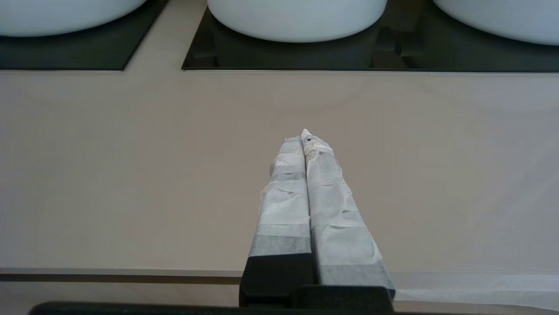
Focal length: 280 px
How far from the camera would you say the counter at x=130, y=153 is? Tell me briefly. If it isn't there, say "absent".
Along the camera's viewing axis, the counter at x=130, y=153 is 0.301 metres out.

